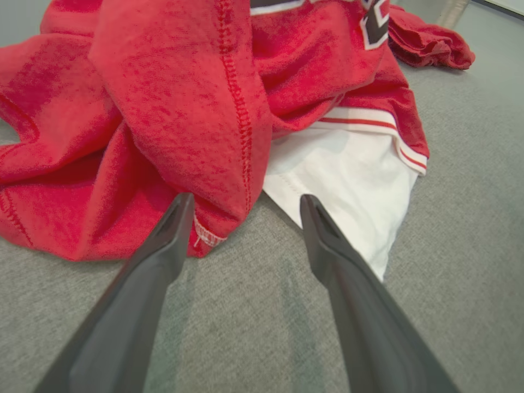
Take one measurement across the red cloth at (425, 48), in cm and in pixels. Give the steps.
True span ≈ 5.6 cm
Edges: (417, 66), (436, 25)
Span in pixels = √((436 − 417)² + (66 − 25)²) = 45 px
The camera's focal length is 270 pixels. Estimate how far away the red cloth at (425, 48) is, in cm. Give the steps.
Distance = focal length × true span ÷ span in pixels = 270 × 5.6 ÷ 45 = 33.6 cm
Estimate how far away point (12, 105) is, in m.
0.132
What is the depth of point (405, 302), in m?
0.139
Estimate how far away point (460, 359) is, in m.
0.129
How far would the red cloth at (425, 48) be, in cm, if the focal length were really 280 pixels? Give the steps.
Distance = focal length × true span ÷ span in pixels = 280 × 5.6 ÷ 45 = 34.8 cm
